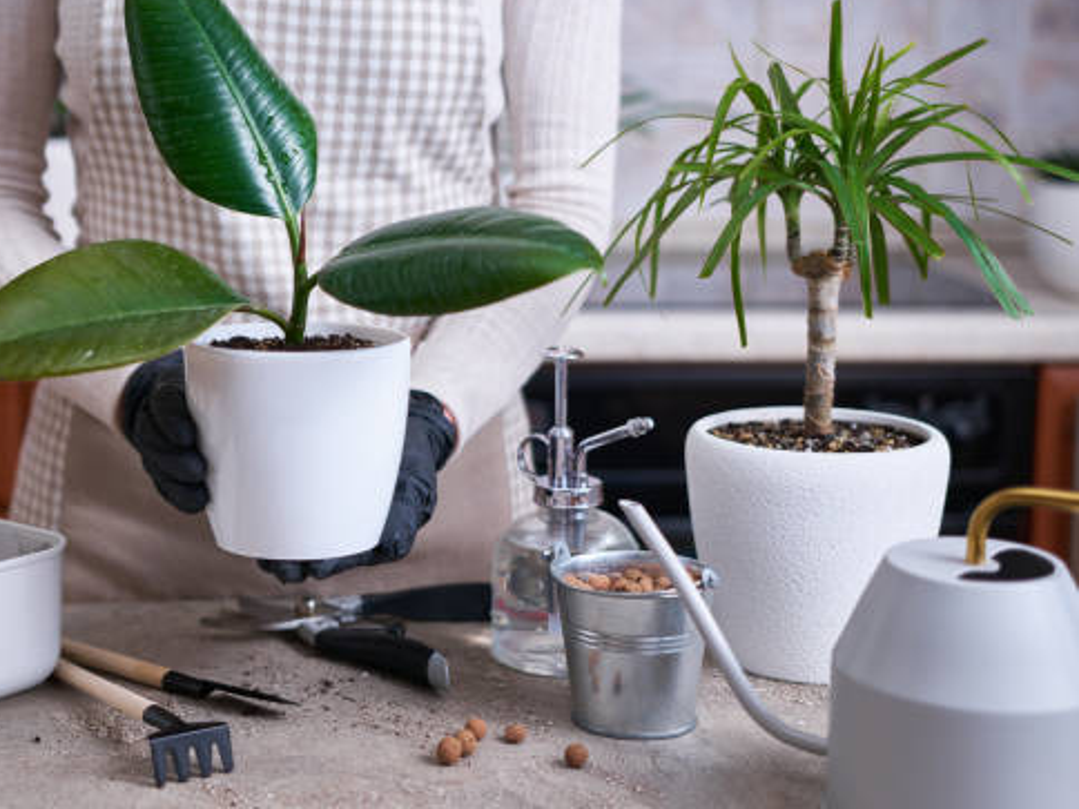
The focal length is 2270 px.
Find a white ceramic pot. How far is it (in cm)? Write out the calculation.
Pixel: (803, 531)
Endpoints: (721, 625), (906, 417)
Span in pixels = sqrt((906 - 721)**2 + (625 - 417)**2) = 278 px
Actual span ~ 16.2 cm
Distance = focal length * actual span / span in pixels = 2270 * 16.2 / 278 = 132.3 cm
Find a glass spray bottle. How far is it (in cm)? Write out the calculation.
Pixel: (547, 529)
Endpoints: (518, 669), (580, 353)
Span in pixels = sqrt((580 - 518)**2 + (669 - 353)**2) = 322 px
Actual span ~ 19.5 cm
Distance = focal length * actual span / span in pixels = 2270 * 19.5 / 322 = 137.5 cm
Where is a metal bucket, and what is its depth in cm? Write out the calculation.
Pixel: (629, 649)
Endpoints: (600, 553), (656, 738)
Span in pixels = sqrt((656 - 600)**2 + (738 - 553)**2) = 193 px
Actual span ~ 10.7 cm
Distance = focal length * actual span / span in pixels = 2270 * 10.7 / 193 = 125.8 cm
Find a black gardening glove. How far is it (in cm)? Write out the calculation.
Pixel: (404, 495)
Endpoints: (324, 578), (451, 424)
Span in pixels = sqrt((451 - 324)**2 + (578 - 424)**2) = 200 px
Actual span ~ 12.0 cm
Distance = focal length * actual span / span in pixels = 2270 * 12.0 / 200 = 136.2 cm
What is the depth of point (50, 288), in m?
1.120
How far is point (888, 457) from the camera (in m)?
1.312
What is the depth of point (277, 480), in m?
1.217
